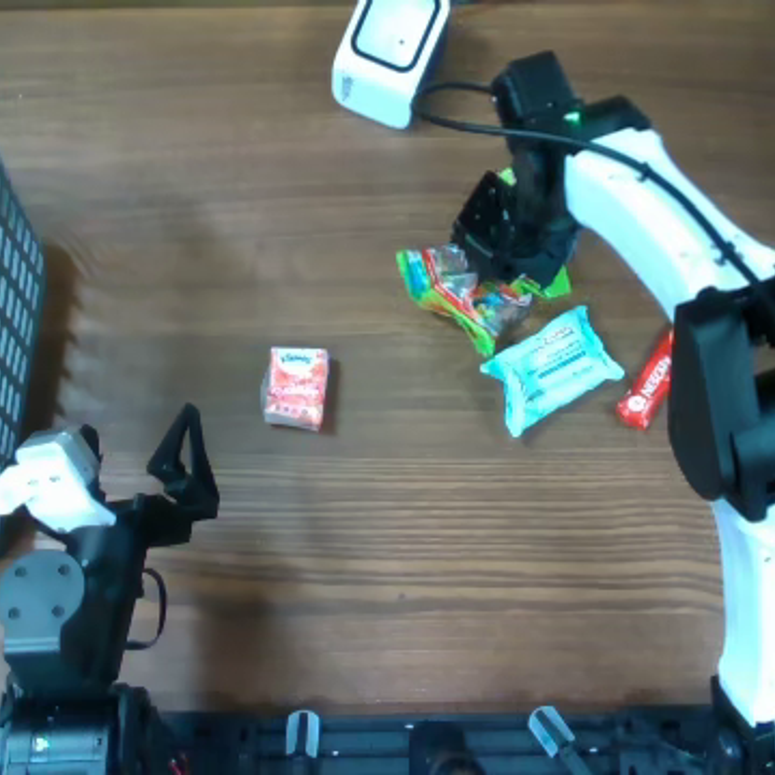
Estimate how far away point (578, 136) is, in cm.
67.1
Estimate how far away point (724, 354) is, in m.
0.527
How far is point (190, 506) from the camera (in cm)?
73.4
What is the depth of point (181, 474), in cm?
70.8
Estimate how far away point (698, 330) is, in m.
0.523
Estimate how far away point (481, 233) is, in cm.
84.4
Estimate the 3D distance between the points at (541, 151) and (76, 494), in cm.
41.8
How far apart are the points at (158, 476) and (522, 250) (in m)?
0.355
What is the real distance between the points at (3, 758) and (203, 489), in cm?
22.0
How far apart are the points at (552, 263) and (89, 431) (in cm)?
41.7
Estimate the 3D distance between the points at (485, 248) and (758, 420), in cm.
35.6
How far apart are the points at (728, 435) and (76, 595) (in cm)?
39.9
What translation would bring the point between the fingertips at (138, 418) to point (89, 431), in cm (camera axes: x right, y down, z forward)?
-4.4, 1.1, 1.5
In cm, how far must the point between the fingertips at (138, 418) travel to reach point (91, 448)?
5.1
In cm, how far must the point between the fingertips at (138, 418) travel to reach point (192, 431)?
5.7
